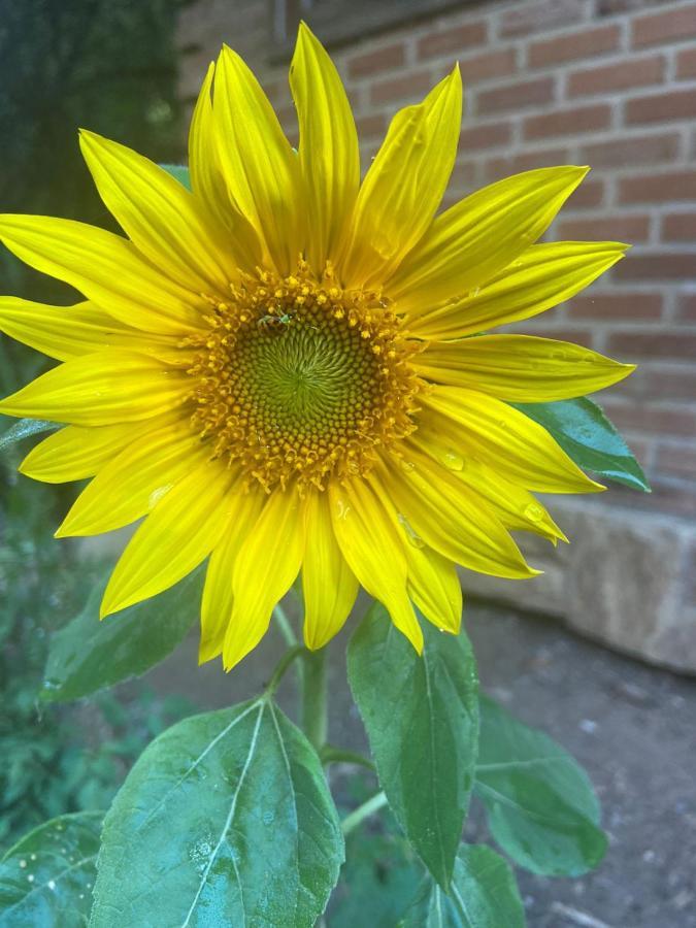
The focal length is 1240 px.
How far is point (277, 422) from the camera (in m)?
1.23
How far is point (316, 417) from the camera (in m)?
1.23
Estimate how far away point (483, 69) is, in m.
2.50
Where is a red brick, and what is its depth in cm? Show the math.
Location: (617, 76)
Opposite edges: (568, 87), (663, 67)
Size in the image = √((663 − 568)² + (87 − 67)²) = 97 px
Actual size ≈ 18.0 cm
Depth = focal length × actual size ÷ size in the image = 1240 × 18.0 ÷ 97 = 230.1 cm
